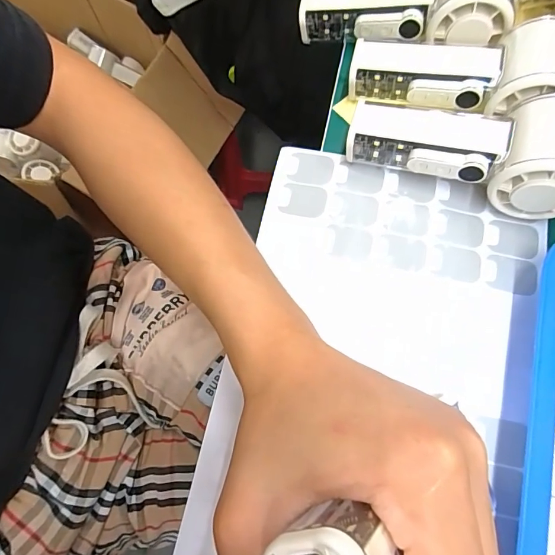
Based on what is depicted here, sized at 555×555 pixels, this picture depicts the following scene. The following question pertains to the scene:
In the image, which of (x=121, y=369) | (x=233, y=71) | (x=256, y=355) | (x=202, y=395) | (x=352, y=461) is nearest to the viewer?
(x=352, y=461)

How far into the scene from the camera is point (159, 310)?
0.379m

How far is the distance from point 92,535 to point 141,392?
0.132 m

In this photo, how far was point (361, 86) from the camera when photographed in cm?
29.1

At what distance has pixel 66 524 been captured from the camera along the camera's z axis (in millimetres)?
331

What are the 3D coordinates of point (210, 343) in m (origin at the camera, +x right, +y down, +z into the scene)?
(-0.059, 0.060, 0.355)

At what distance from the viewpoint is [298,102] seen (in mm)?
604

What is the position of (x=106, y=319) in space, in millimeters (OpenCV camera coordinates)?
(-159, 40, 376)

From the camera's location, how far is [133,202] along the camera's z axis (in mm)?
210

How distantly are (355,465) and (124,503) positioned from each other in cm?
33.1

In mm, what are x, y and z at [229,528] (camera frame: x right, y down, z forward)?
(-14, 72, 111)

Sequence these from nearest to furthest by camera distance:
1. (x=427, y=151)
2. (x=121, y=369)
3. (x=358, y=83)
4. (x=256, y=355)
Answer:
(x=256, y=355) < (x=427, y=151) < (x=358, y=83) < (x=121, y=369)

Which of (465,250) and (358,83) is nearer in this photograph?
(465,250)

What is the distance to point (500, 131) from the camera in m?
0.250

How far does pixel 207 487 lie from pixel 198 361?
0.436 feet

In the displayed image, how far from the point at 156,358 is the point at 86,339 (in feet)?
0.213

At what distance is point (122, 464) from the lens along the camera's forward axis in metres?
0.357

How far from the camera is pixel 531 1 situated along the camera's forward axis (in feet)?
0.951

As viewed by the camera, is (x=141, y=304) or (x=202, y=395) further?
(x=141, y=304)

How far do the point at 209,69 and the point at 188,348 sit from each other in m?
0.471

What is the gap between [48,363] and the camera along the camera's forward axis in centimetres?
33.1

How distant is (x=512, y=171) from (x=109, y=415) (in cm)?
37.8

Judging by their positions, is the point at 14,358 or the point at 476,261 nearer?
the point at 476,261
